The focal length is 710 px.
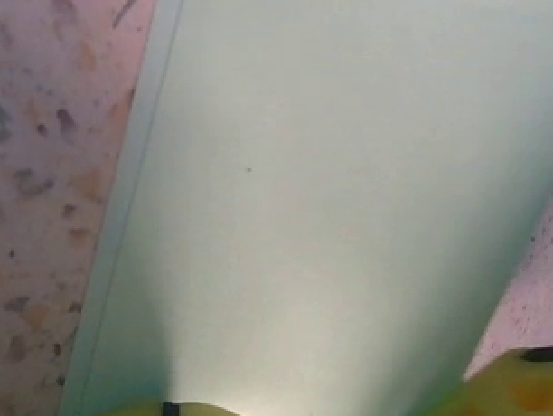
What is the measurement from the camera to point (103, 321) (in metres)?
0.08

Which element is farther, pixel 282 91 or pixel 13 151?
pixel 282 91

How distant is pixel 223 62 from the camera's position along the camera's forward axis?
75 mm

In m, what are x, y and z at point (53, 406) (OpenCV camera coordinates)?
(-0.025, 0.022, 0.076)

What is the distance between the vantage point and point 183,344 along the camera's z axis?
0.294 feet

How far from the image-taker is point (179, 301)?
0.282 ft

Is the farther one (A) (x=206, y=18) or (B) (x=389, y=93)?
(B) (x=389, y=93)

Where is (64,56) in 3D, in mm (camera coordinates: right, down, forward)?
(-18, -13, 59)

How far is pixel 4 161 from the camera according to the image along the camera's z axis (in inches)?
2.28

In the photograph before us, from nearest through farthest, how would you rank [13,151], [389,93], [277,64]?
[13,151]
[277,64]
[389,93]

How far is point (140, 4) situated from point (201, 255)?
3.3 centimetres

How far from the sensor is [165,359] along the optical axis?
0.290 ft

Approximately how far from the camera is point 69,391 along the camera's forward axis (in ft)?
0.25

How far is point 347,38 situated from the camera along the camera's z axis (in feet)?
0.29

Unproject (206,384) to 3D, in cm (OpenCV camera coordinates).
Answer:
(-1.0, 2.4, 9.8)

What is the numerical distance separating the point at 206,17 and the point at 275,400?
67mm

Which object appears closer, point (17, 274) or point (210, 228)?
point (17, 274)

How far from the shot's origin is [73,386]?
7.8cm

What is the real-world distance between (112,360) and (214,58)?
0.120ft

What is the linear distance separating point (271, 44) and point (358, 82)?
20 millimetres

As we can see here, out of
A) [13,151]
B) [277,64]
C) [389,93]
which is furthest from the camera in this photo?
[389,93]
